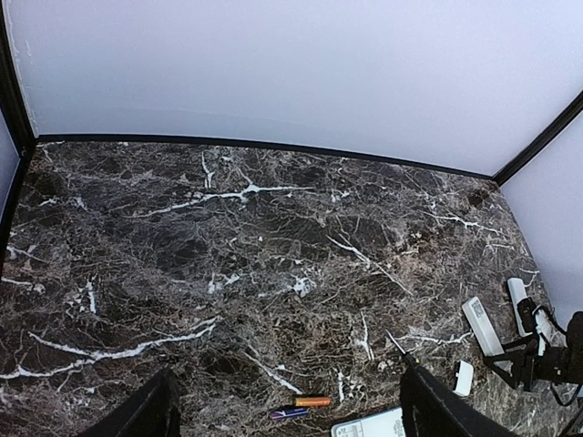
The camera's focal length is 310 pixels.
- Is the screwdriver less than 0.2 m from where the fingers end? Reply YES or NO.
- NO
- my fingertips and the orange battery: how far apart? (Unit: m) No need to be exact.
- approximately 0.27 m
